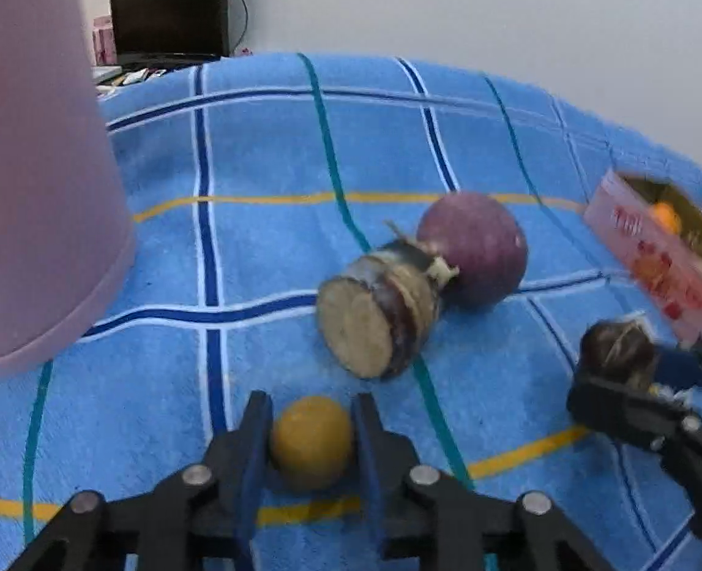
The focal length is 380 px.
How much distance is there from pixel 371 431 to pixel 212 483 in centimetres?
4.4

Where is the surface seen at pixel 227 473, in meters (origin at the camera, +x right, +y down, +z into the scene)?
(-0.027, 0.043, 0.074)

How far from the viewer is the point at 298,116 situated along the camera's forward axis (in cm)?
21.7

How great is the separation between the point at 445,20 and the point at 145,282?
53.24 inches

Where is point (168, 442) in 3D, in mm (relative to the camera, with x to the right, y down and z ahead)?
(-58, 50, 102)

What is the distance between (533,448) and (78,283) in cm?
19.2

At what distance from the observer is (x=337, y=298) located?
0.125 metres

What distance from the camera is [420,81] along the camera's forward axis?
251mm

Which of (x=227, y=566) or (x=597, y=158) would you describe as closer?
(x=227, y=566)

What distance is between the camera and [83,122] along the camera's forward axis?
10.7cm

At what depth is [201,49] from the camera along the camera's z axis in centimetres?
130.4

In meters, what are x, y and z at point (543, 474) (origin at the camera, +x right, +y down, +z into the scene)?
(0.075, 0.069, 0.115)

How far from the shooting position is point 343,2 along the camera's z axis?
1116 mm

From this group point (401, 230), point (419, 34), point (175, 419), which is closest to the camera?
point (175, 419)

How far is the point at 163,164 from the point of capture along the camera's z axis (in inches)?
7.88

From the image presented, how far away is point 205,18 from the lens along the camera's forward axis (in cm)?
119.3

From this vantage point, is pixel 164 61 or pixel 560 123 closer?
pixel 560 123

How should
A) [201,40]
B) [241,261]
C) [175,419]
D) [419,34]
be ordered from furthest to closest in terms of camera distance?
1. [201,40]
2. [419,34]
3. [241,261]
4. [175,419]

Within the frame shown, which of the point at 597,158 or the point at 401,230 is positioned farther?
the point at 597,158

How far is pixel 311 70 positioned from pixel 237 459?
0.241 metres

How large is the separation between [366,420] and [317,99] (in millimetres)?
202

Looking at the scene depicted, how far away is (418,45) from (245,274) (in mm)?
1342

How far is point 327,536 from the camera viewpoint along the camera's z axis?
9.3cm
